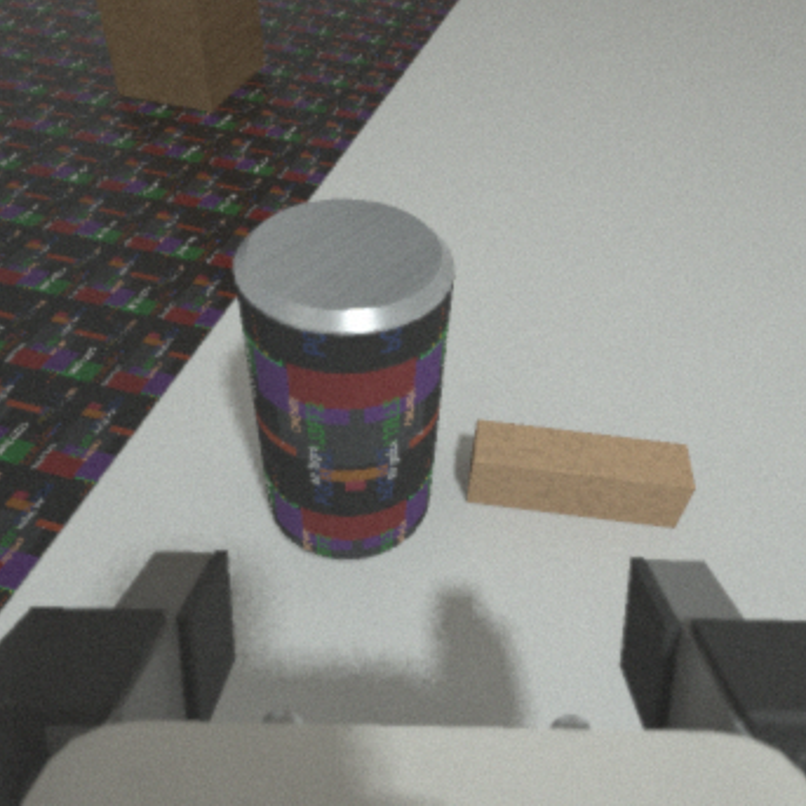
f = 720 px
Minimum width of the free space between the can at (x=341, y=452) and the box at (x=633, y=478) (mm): 15mm
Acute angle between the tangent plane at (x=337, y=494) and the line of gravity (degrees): 0 deg
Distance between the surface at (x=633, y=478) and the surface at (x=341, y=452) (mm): 119mm
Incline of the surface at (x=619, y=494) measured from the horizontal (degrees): 90 deg
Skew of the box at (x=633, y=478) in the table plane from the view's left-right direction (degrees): 7 deg
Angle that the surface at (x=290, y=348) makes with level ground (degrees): 90 deg
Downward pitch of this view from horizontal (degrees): 46 deg
